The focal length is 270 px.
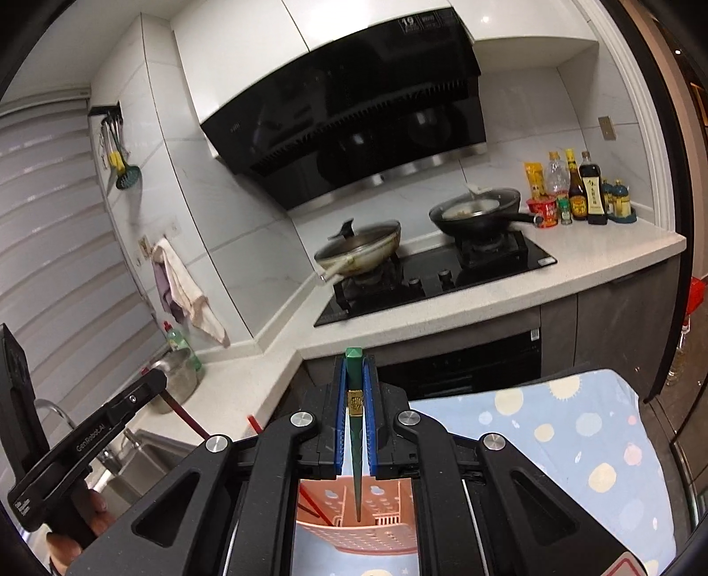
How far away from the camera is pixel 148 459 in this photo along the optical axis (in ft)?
1.801

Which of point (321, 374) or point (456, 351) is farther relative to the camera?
point (321, 374)

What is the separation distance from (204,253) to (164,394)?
25.51 inches

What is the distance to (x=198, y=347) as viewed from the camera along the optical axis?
0.901 meters

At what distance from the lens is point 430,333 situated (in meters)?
0.661

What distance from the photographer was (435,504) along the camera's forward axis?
0.143 feet

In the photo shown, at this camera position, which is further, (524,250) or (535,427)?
(524,250)

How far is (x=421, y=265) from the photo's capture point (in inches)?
38.24

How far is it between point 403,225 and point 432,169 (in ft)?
0.899

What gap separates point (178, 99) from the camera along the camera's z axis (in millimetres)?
619

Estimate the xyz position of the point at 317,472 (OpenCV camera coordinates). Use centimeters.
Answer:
(-1.0, 4.8, 6.4)

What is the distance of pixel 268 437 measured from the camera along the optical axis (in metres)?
0.067

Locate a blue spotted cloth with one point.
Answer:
(575, 434)

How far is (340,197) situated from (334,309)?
0.485 meters

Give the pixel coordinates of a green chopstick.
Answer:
(355, 448)

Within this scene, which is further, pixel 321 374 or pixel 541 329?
pixel 321 374

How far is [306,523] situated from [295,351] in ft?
1.878

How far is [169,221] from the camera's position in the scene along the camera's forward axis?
690 millimetres

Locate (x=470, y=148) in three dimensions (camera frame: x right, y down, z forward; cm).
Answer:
(43.7, -56.9, 86.7)
